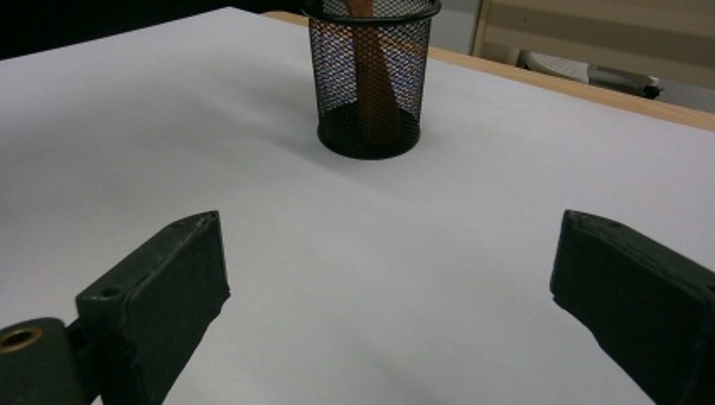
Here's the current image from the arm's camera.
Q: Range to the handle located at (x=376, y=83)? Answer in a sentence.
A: The handle located at (x=376, y=83) lies at roughly 23.6 centimeters from the camera.
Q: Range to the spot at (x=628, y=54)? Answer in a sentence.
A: From the lens, the spot at (x=628, y=54) is about 115.1 centimeters away.
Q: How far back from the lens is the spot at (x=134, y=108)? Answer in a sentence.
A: The camera sees the spot at (x=134, y=108) at a depth of 33.5 centimeters.
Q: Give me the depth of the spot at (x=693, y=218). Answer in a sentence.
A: The z-distance from the camera to the spot at (x=693, y=218) is 22.4 centimeters.
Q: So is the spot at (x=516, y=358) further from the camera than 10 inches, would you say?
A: No
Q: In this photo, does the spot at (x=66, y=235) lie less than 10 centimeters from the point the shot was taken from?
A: No
